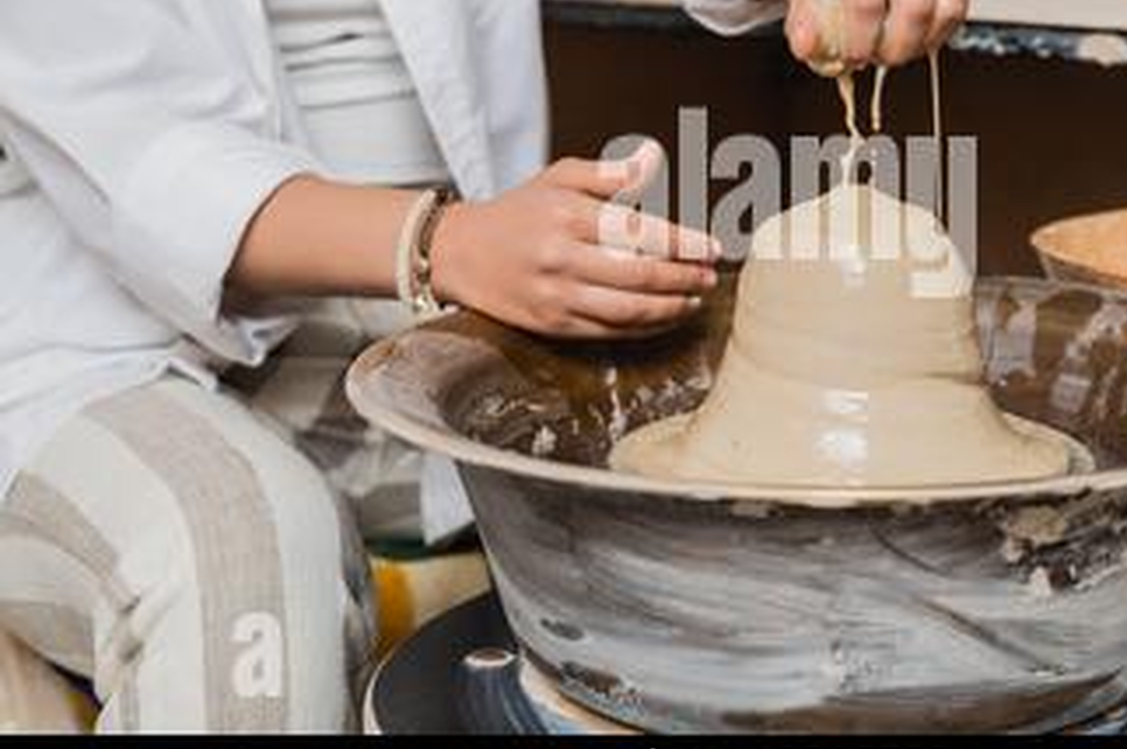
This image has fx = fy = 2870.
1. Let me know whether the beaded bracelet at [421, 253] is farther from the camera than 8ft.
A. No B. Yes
A
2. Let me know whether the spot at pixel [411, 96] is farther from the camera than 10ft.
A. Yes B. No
B
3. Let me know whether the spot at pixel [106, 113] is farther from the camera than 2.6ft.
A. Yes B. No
A
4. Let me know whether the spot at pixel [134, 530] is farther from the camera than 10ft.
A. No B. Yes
A
